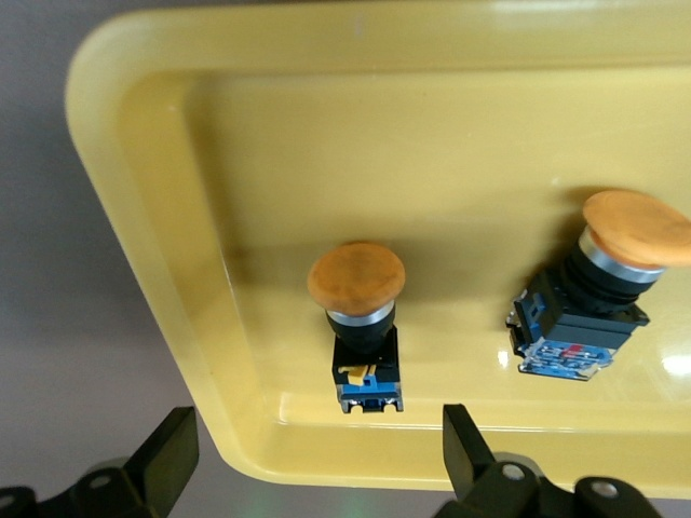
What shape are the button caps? Round, like mushroom caps
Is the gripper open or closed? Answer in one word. Open
Estimate depth: the spot at column 211, row 313. (in mm) Use a full sentence. The spot at column 211, row 313 has a depth from the camera of 192 mm.
Depth reading at the yellow tray at column 151, row 216 in mm? Use a full sentence. The camera sees the yellow tray at column 151, row 216 at a depth of 148 mm.
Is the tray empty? No, it has two push-button switches in it.
Which one is closer to the lens, the spot at column 668, row 295 or the spot at column 241, row 168, in this image? Use a full sentence. Between the spot at column 668, row 295 and the spot at column 241, row 168, the one closer to the camera is the spot at column 241, row 168.
